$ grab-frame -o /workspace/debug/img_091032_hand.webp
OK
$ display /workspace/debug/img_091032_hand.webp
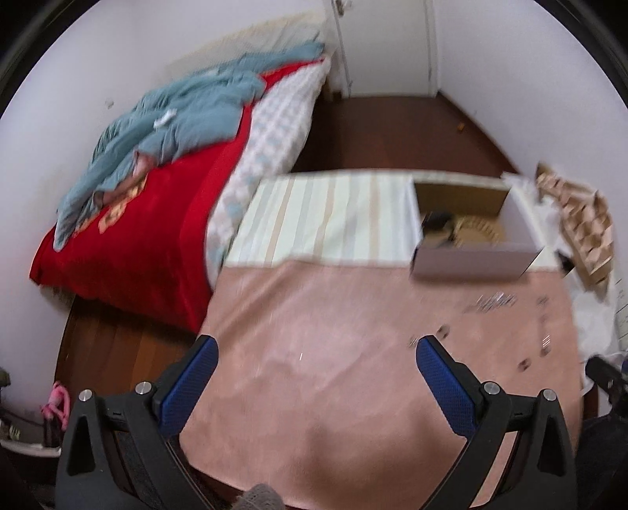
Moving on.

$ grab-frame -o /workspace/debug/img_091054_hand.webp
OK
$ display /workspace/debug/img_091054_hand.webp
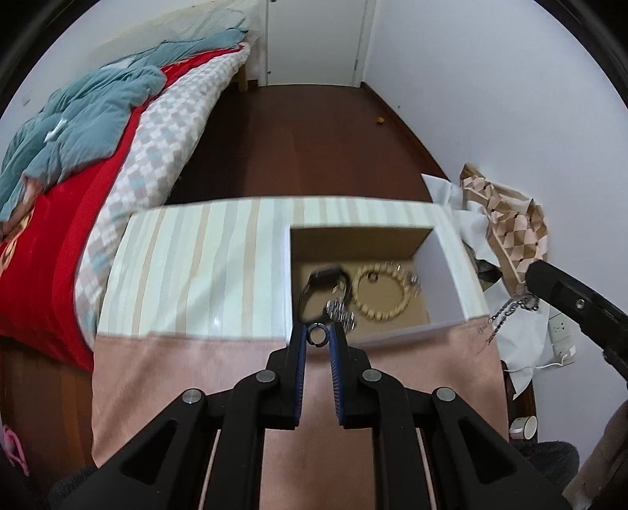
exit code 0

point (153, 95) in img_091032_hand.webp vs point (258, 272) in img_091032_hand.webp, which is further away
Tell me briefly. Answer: Looks like point (153, 95) in img_091032_hand.webp.
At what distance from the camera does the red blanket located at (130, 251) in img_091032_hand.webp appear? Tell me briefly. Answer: I'd estimate 397 mm.
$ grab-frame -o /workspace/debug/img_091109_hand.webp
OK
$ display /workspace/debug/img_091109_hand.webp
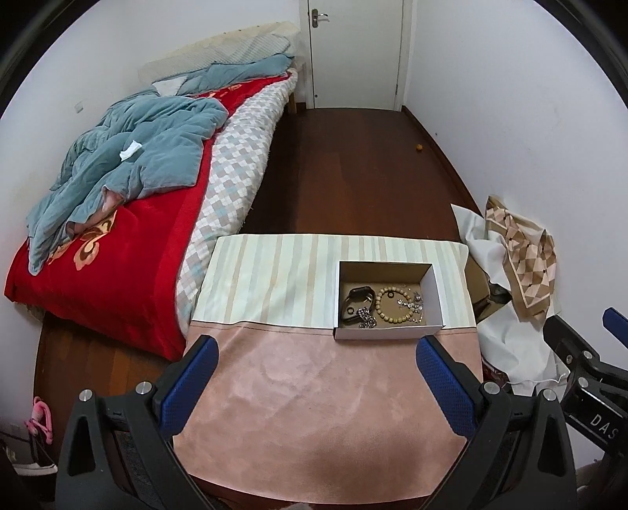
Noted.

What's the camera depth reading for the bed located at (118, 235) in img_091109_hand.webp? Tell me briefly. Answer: I'd estimate 488 mm.
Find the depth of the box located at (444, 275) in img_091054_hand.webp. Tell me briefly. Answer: 248 mm from the camera.
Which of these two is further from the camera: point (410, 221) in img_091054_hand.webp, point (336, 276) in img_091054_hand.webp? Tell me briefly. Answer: Point (410, 221) in img_091054_hand.webp, it's more distant.
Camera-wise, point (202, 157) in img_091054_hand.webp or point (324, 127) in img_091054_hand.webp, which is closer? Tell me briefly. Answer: Point (202, 157) in img_091054_hand.webp, it seems.
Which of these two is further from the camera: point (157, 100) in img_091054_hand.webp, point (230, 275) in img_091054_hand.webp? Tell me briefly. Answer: Point (157, 100) in img_091054_hand.webp is the farther one.
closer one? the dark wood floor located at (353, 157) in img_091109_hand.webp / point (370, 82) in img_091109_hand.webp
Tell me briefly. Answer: Closer: the dark wood floor located at (353, 157) in img_091109_hand.webp
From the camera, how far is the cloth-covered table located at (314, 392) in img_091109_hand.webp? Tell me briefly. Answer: Estimated at 357 mm.
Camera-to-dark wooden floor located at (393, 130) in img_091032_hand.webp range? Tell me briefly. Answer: Depth: 1344 mm.
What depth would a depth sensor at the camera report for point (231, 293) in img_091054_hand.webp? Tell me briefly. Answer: I'd estimate 273 mm.
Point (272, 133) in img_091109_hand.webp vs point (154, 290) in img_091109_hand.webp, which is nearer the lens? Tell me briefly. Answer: Point (154, 290) in img_091109_hand.webp sits closer.
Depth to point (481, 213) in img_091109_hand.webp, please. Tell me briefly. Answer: Somewhere near 1050 mm.
